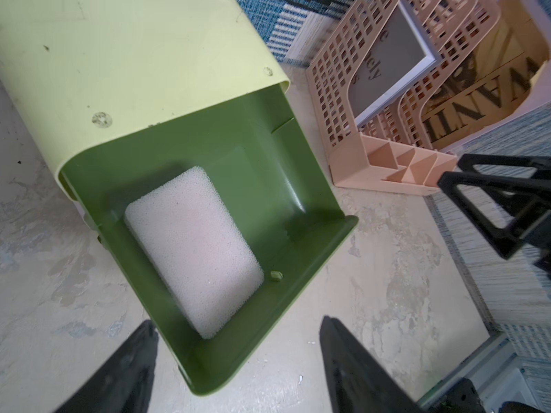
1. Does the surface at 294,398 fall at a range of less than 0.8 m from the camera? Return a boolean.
true
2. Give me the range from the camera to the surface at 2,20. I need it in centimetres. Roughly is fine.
10
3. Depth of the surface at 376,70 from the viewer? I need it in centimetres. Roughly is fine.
48
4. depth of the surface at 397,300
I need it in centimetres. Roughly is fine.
51
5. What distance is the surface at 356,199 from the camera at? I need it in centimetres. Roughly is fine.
55
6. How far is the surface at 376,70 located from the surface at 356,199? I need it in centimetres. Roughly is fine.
24
